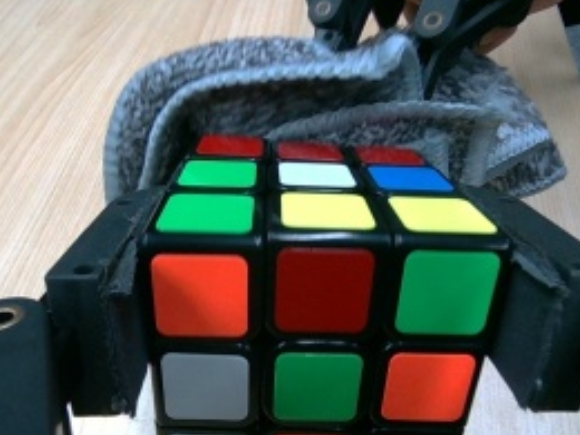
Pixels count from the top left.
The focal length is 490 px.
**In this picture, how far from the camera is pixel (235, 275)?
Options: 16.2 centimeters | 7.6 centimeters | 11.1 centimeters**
7.6 centimeters

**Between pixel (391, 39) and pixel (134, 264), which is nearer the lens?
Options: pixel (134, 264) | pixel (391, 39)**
pixel (134, 264)

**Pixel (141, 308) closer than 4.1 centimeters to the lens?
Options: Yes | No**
No

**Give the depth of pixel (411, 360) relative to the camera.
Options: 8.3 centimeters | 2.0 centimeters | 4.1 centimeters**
8.3 centimeters

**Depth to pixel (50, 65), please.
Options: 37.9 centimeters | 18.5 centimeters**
37.9 centimeters

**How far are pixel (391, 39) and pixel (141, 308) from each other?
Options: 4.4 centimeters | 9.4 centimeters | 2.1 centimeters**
9.4 centimeters

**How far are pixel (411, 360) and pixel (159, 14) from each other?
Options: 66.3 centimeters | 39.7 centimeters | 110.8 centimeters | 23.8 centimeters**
39.7 centimeters

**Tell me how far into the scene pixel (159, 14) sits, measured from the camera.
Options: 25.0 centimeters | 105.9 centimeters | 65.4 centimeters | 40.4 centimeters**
40.4 centimeters

